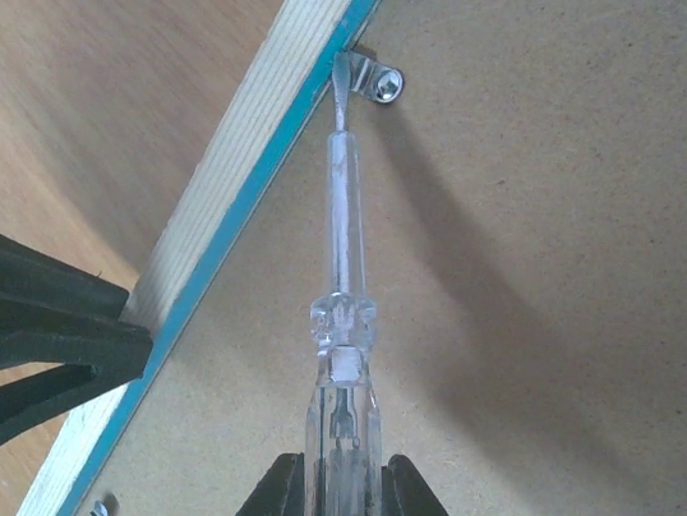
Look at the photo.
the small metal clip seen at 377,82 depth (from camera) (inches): 4.4
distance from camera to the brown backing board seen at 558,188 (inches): 3.9
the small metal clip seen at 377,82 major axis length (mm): 12
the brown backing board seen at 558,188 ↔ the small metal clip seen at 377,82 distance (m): 0.046
